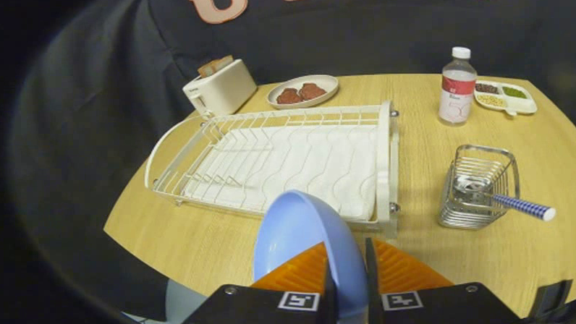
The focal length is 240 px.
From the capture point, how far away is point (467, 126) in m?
0.33

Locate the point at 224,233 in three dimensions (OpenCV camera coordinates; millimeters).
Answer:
(-109, 147, 349)

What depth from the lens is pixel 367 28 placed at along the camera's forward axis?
0.51 m

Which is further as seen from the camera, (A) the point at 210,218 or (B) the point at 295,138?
(B) the point at 295,138

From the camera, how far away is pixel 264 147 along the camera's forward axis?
18.38 inches

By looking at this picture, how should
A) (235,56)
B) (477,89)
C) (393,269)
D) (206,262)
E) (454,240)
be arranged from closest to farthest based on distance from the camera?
(393,269), (454,240), (206,262), (477,89), (235,56)

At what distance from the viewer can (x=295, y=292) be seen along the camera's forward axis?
0.07 m

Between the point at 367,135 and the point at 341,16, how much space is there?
1.677 feet

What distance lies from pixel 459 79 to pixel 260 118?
0.45 meters

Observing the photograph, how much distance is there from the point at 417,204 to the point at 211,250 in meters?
0.32

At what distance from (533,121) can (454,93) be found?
0.23m

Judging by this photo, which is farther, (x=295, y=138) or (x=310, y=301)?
(x=295, y=138)

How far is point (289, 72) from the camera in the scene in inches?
30.52

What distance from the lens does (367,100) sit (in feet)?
1.60

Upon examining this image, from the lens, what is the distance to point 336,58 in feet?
2.14

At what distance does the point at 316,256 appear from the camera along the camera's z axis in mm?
111

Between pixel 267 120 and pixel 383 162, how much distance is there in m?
0.41

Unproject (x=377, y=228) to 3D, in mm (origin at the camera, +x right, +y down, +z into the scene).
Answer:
(103, 109, 255)

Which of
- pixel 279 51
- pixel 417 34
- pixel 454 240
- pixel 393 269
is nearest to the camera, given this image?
pixel 393 269

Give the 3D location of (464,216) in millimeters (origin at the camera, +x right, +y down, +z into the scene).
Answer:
(175, 76, 182)

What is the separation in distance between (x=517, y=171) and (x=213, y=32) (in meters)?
1.01

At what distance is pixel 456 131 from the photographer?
33.1 cm

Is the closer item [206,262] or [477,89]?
[206,262]
